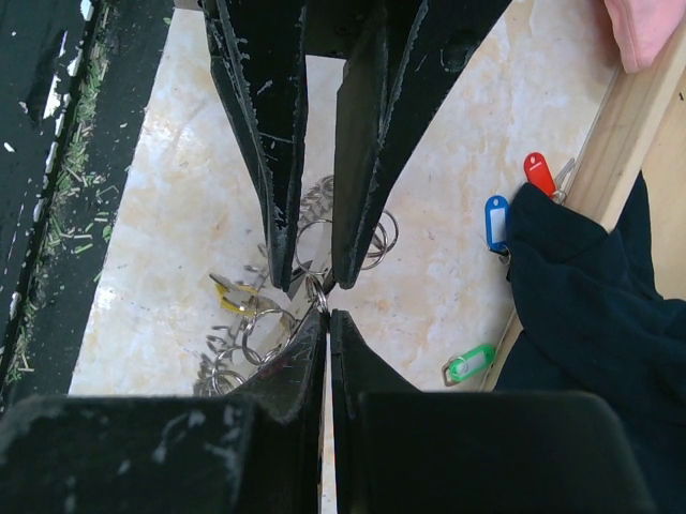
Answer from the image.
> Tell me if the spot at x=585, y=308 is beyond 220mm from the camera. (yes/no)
yes
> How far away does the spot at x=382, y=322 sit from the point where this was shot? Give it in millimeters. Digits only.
355
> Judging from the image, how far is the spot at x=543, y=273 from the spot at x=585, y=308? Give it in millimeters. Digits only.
39
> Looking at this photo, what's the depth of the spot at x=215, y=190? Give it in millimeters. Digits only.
293
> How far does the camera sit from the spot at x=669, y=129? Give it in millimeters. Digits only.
409
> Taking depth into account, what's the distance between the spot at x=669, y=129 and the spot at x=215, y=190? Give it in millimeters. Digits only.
433
